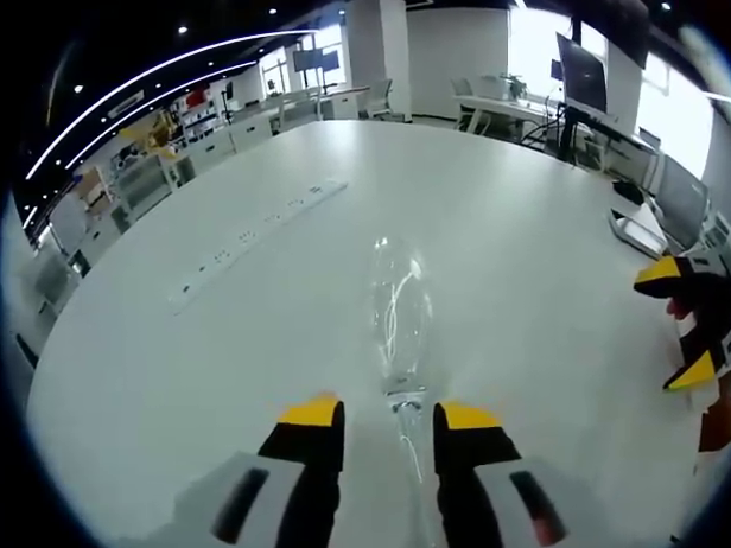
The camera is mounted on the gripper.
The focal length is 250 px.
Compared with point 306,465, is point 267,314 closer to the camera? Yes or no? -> No
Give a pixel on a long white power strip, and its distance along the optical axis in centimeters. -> 253,234, 30.5 centimeters
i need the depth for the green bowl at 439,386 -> There isn't a green bowl in this view.
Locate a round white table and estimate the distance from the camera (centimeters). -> 520,263, 21.1 centimeters
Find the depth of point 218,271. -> Around 26.2 centimeters
